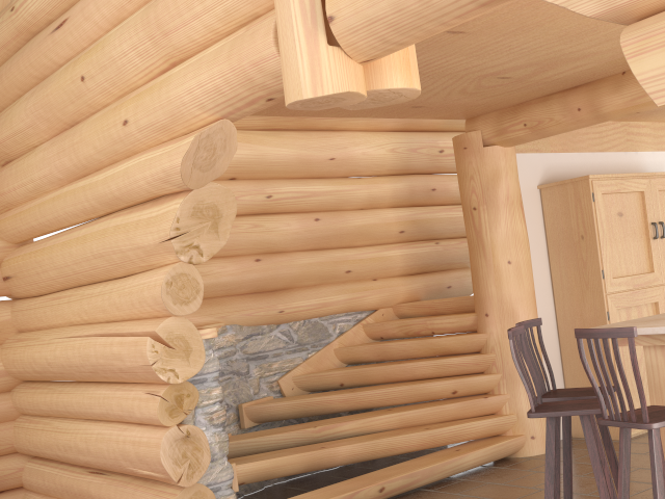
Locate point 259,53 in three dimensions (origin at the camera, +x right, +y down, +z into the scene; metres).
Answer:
(-0.38, -1.02, 4.88)

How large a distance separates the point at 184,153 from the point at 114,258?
1.47m

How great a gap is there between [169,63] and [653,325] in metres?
3.34

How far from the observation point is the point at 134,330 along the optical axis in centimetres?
646

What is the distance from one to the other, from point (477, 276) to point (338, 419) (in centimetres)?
180

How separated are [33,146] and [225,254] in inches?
74.1

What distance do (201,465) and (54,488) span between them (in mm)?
2334

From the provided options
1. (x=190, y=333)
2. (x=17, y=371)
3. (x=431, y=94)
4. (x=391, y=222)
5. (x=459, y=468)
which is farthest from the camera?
(x=391, y=222)

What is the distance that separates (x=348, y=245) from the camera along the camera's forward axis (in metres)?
8.96

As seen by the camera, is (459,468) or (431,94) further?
(459,468)

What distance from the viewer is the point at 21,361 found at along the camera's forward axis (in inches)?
318

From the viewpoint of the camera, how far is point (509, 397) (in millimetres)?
8074

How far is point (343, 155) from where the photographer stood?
882cm

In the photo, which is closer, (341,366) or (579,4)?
(579,4)

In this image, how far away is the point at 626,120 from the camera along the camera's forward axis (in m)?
9.60

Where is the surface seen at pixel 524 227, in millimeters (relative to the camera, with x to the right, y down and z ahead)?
(1724, -199, 8281)

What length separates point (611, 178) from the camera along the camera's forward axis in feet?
27.8

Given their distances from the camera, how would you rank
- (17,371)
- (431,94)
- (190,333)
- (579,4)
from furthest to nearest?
(17,371)
(431,94)
(190,333)
(579,4)

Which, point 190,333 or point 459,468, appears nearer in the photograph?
point 190,333

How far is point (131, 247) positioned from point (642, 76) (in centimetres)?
428

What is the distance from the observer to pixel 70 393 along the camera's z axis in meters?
7.50

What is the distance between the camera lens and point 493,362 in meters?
8.16

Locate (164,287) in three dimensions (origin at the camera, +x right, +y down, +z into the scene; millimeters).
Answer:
(-1119, 254, 6152)
